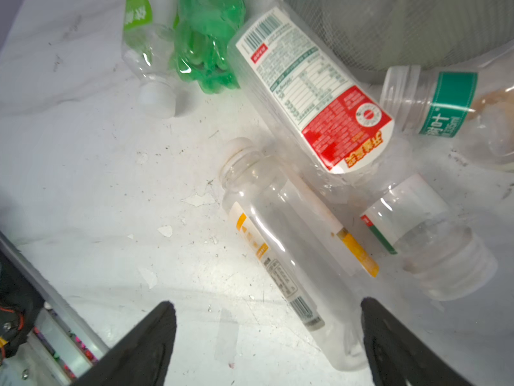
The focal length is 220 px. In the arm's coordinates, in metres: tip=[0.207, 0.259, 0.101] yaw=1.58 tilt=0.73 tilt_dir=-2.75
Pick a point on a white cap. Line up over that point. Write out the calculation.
White cap: at (156, 95)
Where the gripper would land: (282, 289)
Error right in the picture ≈ -0.119 m
Error up in the picture ≈ 0.148 m
Picture right, in the arm's axes = (cos(yaw), sin(yaw)) = (cos(1.58), sin(1.58)) = (-0.009, 1.000)
Picture up, in the arm's axes = (-sin(yaw), cos(yaw)) = (-1.000, -0.009)
Move = error right × picture right + error up × picture up = -0.119 × (-0.009, 1.000) + 0.148 × (-1.000, -0.009) = (-0.147, -0.120) m
New position = tip + move = (0.207, 0.259) + (-0.147, -0.120) = (0.060, 0.139) m
Distance to move = √((-0.147)² + (-0.120)²) = 0.190 m
Lined up already (within 0.02 m)? 0.190 ≥ 0.02, so no
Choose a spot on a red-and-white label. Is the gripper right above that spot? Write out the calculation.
Red-and-white label: at (342, 124)
Where the gripper would land: (282, 289)
Error right in the picture ≈ 0.040 m
Error up in the picture ≈ 0.087 m
Picture right, in the arm's axes = (cos(yaw), sin(yaw)) = (cos(1.58), sin(1.58)) = (-0.009, 1.000)
Picture up, in the arm's axes = (-sin(yaw), cos(yaw)) = (-1.000, -0.009)
Move = error right × picture right + error up × picture up = 0.040 × (-0.009, 1.000) + 0.087 × (-1.000, -0.009) = (-0.087, 0.039) m
New position = tip + move = (0.207, 0.259) + (-0.087, 0.039) = (0.120, 0.298) m
Distance to move = √((-0.087)² + 0.039²) = 0.095 m
Lined up (within 0.02 m)? 0.095 ≥ 0.02, so no
